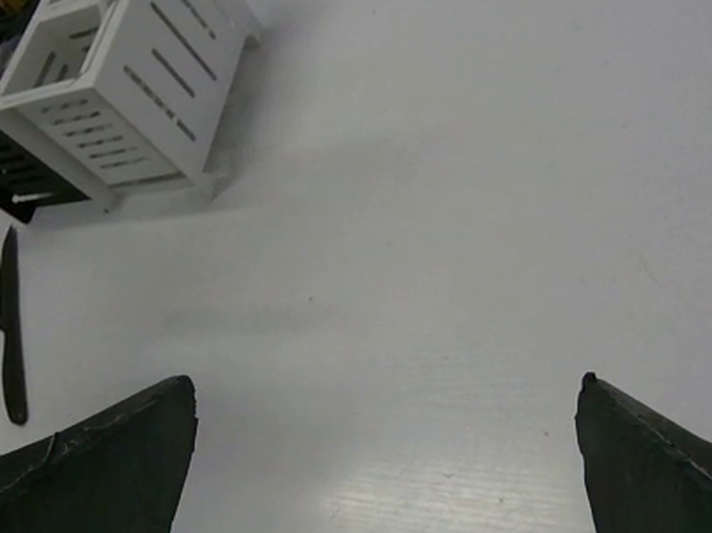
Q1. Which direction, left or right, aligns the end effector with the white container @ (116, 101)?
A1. Left

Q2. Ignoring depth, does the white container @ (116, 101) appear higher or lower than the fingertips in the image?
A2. Higher

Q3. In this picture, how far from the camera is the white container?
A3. Roughly 46.5 cm

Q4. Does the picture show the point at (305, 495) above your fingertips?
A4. No

